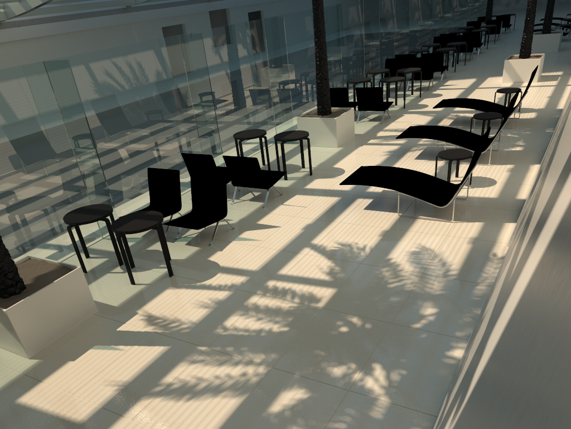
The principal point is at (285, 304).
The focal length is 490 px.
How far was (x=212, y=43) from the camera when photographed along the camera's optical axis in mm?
9360

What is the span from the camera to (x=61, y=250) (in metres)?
7.40

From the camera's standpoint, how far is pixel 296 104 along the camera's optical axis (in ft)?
40.9

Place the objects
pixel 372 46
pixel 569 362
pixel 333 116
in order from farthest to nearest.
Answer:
1. pixel 372 46
2. pixel 333 116
3. pixel 569 362

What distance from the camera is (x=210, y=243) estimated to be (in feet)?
24.2

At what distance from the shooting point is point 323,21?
10.3m

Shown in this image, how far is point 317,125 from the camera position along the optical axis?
11.0 meters

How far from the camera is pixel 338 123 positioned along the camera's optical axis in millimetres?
10873

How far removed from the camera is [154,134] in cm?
855

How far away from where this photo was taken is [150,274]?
678 cm

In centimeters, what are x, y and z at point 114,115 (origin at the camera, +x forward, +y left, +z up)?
(775, 273, 302)

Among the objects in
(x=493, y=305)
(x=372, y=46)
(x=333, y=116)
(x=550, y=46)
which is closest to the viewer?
(x=493, y=305)

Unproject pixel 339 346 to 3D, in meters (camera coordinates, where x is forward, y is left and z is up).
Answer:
(5.00, -0.55, -0.42)

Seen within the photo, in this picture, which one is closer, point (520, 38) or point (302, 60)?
point (302, 60)

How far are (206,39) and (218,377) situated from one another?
7268 millimetres

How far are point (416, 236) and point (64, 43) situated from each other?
61.3ft

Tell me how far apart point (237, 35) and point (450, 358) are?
331 inches

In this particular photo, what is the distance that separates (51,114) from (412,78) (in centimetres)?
1151

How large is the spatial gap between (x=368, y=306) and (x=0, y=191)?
16.5ft

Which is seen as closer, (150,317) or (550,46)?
(150,317)

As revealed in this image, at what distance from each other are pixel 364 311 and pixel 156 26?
22.9m

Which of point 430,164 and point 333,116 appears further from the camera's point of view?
point 333,116

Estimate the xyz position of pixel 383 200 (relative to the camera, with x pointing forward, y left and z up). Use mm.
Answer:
(8138, -1647, 1743)
